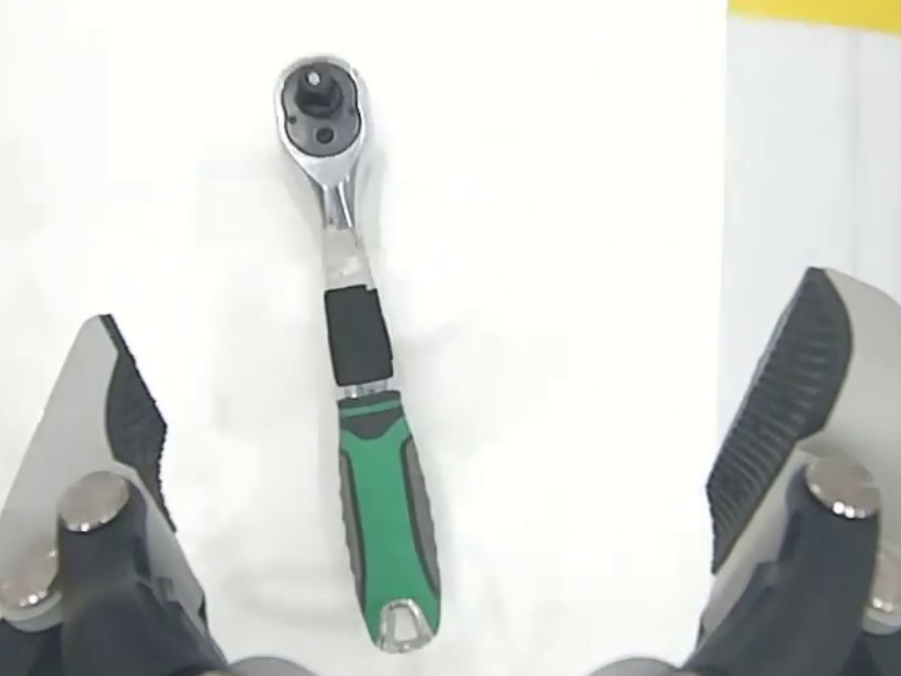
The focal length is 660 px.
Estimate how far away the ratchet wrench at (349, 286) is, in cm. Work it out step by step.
Physical span ≈ 19.2 cm
Edges: (313, 57), (406, 650)
Span in the image = √((406 - 313)² + (650 - 57)²) = 600 px
Depth = focal length · physical span / span in the image = 660 · 19.2 / 600 = 21.1 cm
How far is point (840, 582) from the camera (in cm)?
7.0
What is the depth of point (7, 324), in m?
0.223
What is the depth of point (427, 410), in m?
0.236
